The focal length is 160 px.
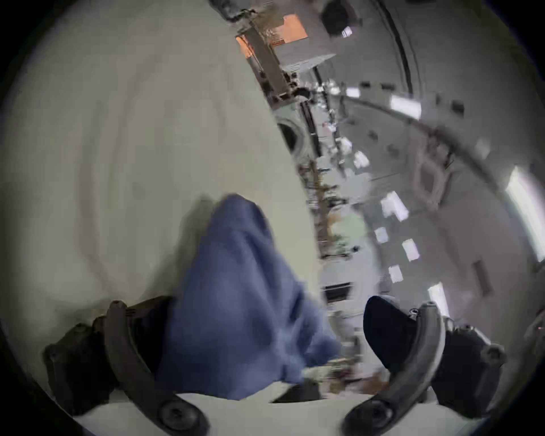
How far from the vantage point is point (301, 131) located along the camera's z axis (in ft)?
4.197

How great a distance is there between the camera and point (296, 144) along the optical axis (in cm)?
138.3

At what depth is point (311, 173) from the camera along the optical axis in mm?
1571

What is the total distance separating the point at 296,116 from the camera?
3.906ft

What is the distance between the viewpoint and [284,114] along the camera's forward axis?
1.181 m

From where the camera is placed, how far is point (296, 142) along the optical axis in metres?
1.368
